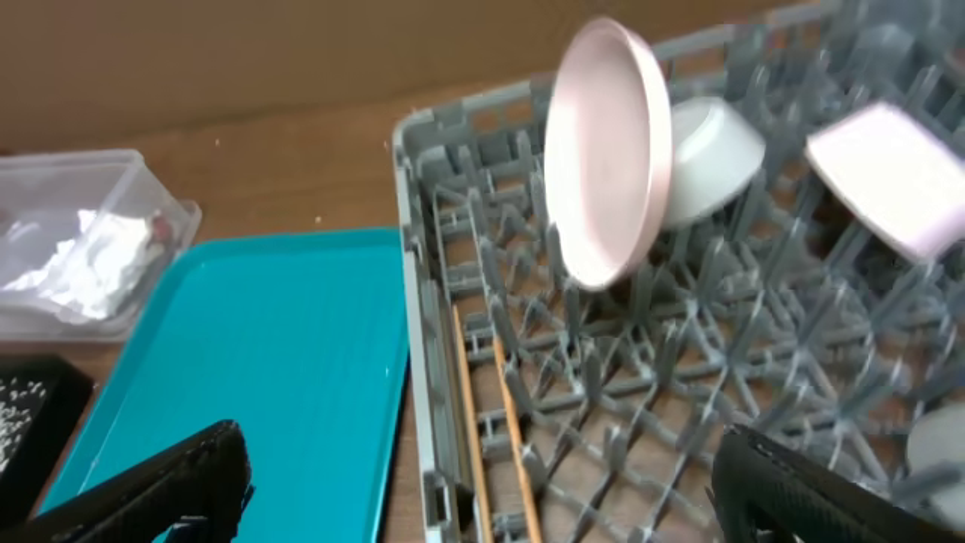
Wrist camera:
tool tip to the small white-pink bowl at (608, 122), distance please
Use centimeters.
Answer:
32.2 cm.
